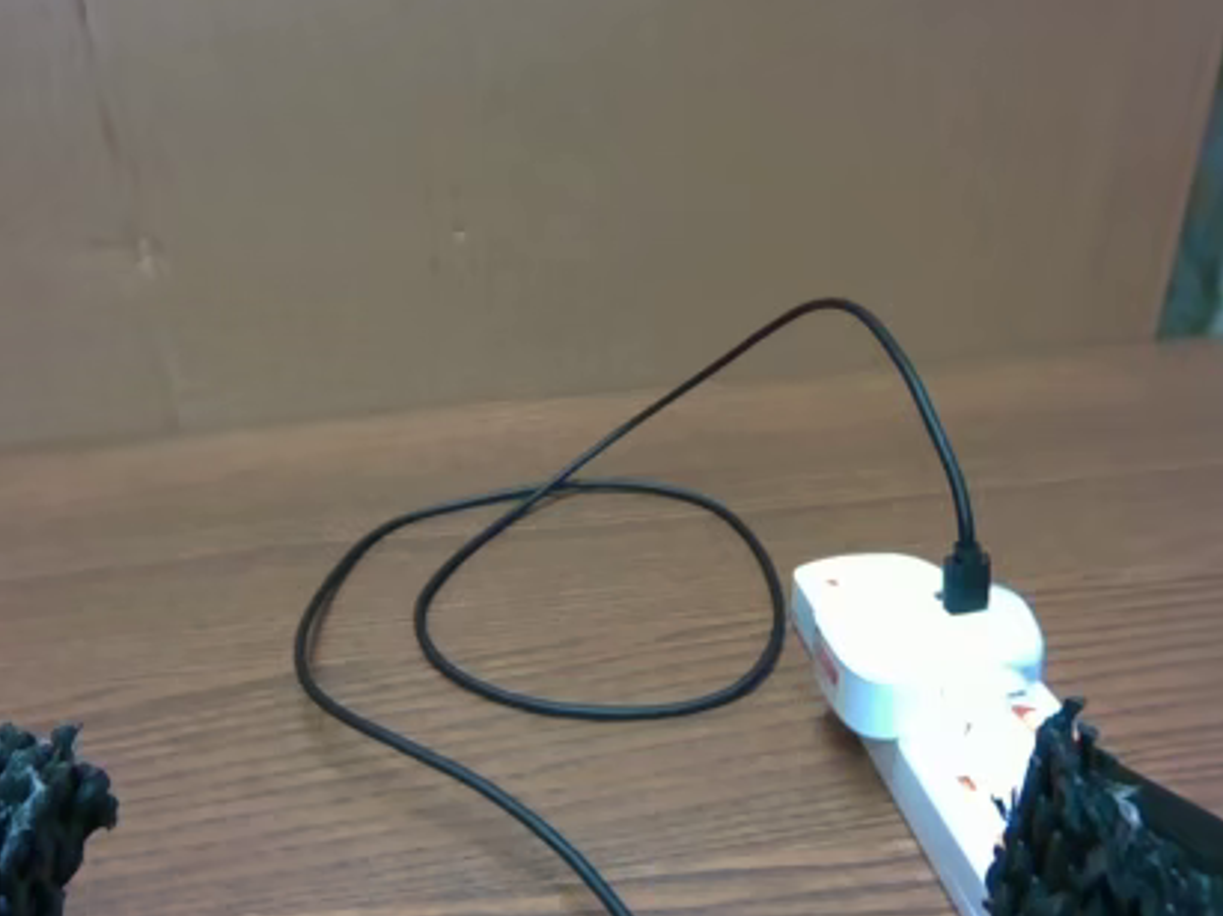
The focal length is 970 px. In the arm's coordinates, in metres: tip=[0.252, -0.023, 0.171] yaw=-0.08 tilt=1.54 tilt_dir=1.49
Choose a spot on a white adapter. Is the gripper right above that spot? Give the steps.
White adapter: pixel (926, 670)
Where the gripper would land: below the image
Gap right in the image ≈ 0.109 m
Gap up in the image ≈ 0.167 m
Image right, in the arm's axes = (cos(yaw), sin(yaw)) = (cos(-0.08), sin(-0.08)) = (0.997, -0.080)
Image up, in the arm's axes = (-sin(yaw), cos(yaw)) = (0.080, 0.997)
Move = gap right × image right + gap up × image up = 0.109 × (0.997, -0.080) + 0.167 × (0.080, 0.997) = (0.122, 0.158) m
Goal = tip + move = (0.252, -0.023) + (0.122, 0.158) = (0.374, 0.135) m
Length of the move = √(0.122² + 0.158²) = 0.200 m
Lined up (within 0.02 m)? 0.200 ≥ 0.02, so no
